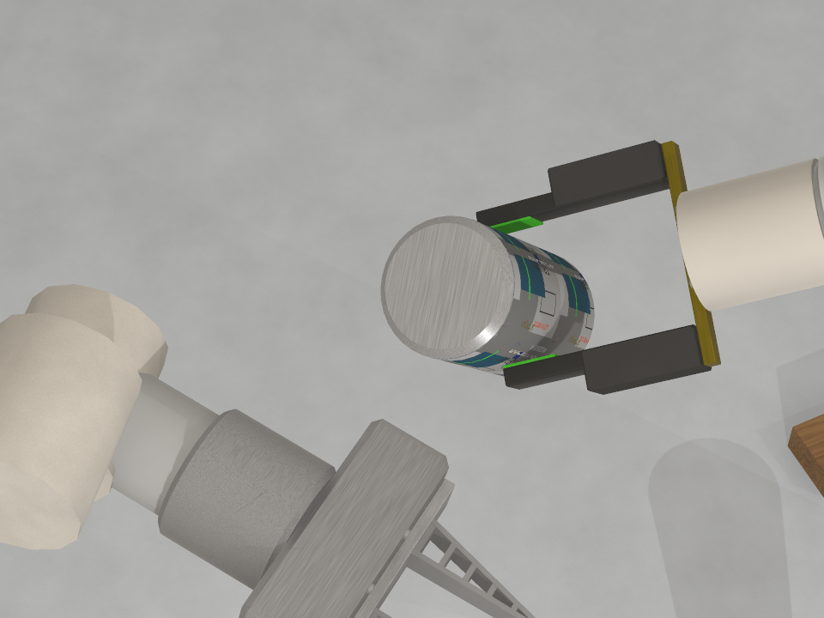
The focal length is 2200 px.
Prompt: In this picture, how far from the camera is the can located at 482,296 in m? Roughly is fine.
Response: approximately 1.0 m

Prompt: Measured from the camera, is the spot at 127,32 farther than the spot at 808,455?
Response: yes

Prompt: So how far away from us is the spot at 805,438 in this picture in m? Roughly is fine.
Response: approximately 1.3 m

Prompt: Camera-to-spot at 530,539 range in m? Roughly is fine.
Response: approximately 1.3 m

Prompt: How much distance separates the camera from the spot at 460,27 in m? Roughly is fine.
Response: approximately 1.5 m

